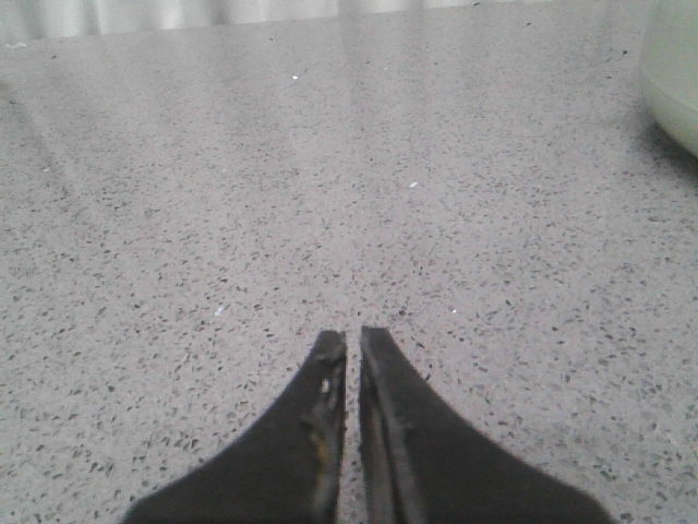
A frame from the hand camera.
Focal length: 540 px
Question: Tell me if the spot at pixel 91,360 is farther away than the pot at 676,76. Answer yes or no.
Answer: no

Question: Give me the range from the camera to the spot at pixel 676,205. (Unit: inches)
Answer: I'd say 9.3 inches.

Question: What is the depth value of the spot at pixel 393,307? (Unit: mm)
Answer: Somewhere near 197 millimeters.

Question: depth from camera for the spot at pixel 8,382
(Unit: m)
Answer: Looks like 0.182 meters.

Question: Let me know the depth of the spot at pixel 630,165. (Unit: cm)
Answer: Around 27.0 centimeters.

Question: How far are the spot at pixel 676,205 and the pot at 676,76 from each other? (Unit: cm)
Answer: Roughly 5.5 centimeters.

